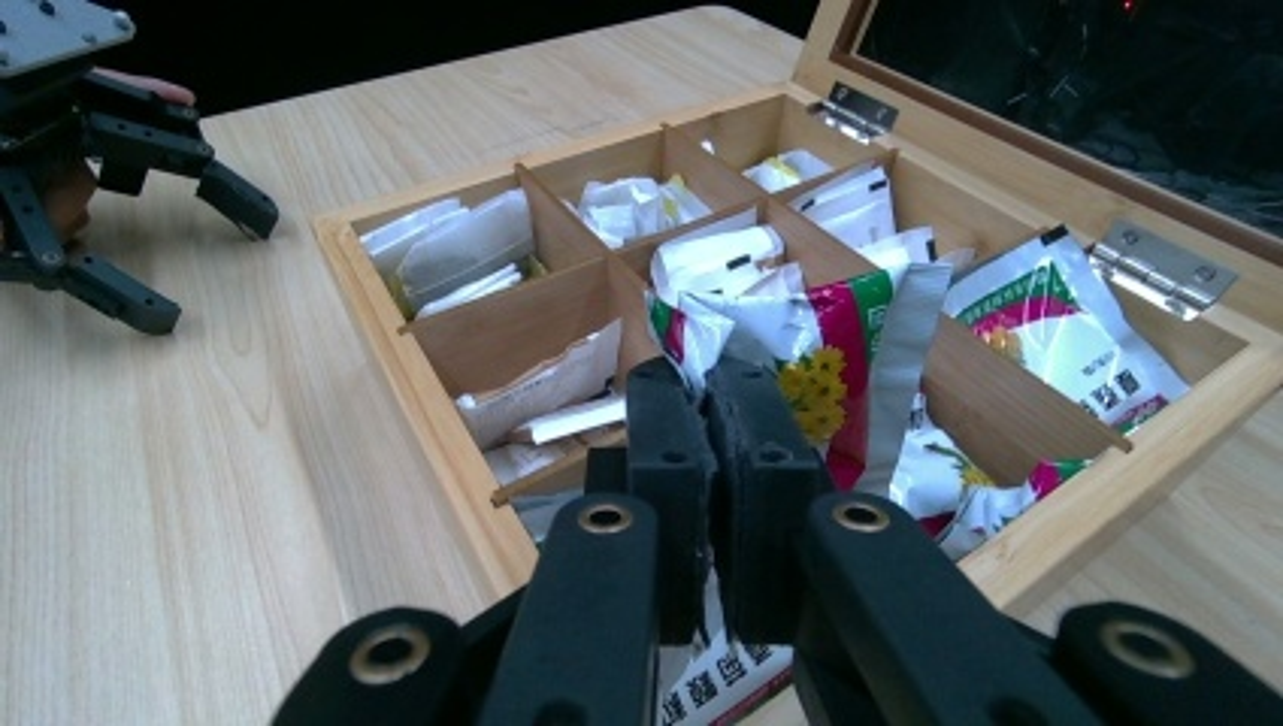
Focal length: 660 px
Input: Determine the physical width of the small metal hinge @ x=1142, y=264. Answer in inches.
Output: 0.8 inches
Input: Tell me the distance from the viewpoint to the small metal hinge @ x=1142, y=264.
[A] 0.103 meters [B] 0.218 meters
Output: B
